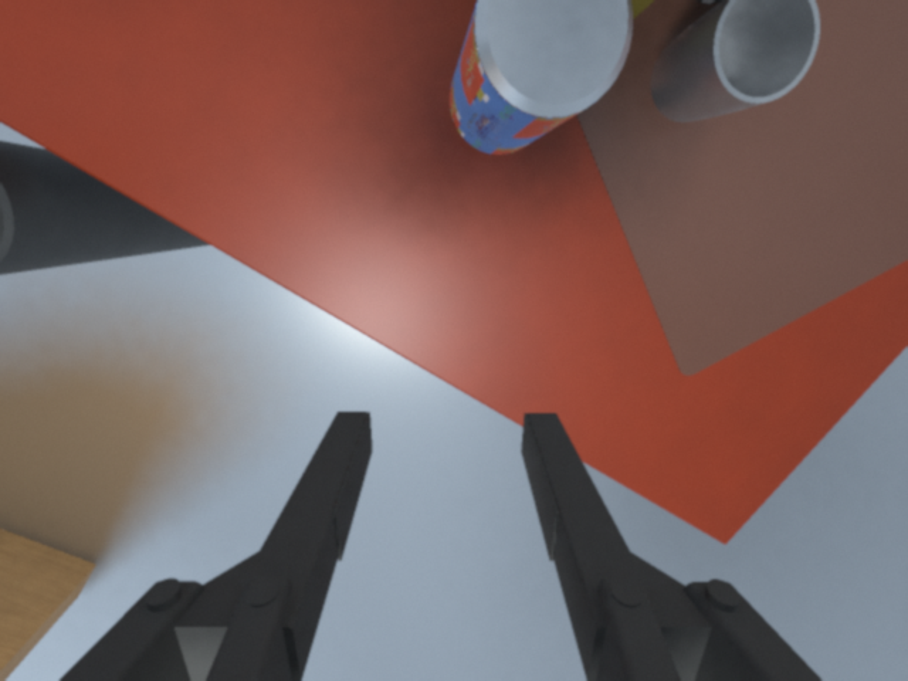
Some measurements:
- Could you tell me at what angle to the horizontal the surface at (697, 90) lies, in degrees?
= 88
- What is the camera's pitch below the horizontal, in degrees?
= 73
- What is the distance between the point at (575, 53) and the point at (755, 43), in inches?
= 7.0
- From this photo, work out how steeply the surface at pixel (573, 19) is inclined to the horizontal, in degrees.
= 0
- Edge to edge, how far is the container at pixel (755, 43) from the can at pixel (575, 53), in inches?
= 2.8
